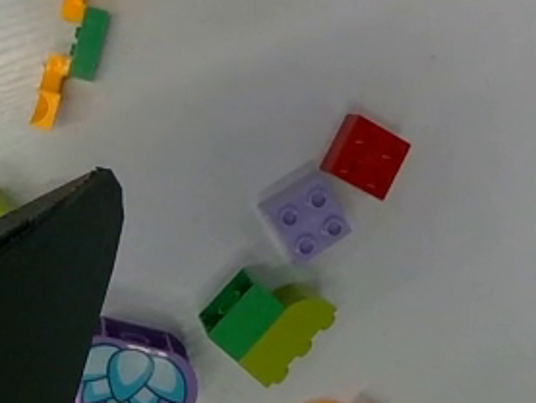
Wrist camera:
the lilac brick seen at (304, 212) width estimate (centimeters):
3.4
the green brick seen at (238, 316) aperture needed (centimeters):
3.2
